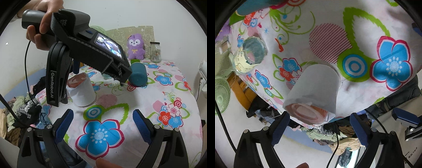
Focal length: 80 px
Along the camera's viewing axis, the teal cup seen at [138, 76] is 221 mm out.
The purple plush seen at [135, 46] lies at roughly 495 mm from the camera.
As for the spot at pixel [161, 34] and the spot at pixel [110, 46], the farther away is the spot at pixel [161, 34].
